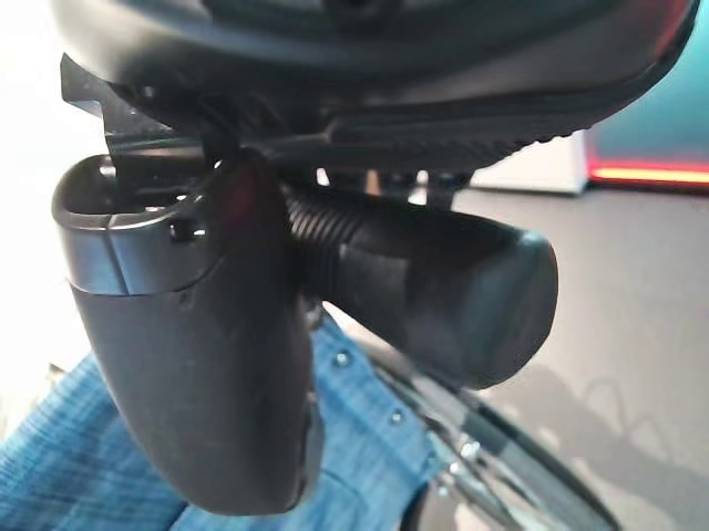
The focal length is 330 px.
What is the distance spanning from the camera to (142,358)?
2.96 inches

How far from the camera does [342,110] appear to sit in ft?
0.21

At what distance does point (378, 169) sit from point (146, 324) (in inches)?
2.71

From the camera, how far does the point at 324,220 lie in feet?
0.31

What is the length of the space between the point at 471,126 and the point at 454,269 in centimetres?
3.0

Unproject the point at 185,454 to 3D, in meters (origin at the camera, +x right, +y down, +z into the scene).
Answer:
(-0.046, 0.049, 0.091)

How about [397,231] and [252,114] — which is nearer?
[252,114]

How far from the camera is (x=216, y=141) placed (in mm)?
71

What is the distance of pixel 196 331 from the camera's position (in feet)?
0.24

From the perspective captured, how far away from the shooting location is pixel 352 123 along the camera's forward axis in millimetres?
66

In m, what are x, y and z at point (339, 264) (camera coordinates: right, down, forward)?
(-0.004, -0.003, 0.088)

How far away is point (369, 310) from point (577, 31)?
2.52 inches

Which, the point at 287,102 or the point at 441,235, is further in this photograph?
the point at 441,235

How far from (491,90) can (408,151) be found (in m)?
0.02

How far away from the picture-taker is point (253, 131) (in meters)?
0.07

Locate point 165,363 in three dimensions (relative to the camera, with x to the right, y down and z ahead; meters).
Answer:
(-0.042, 0.020, 0.075)

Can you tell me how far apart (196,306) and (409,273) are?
0.158 ft

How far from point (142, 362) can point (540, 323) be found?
96 millimetres

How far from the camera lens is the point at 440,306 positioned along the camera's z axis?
2.99 inches

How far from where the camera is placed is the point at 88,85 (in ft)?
0.21
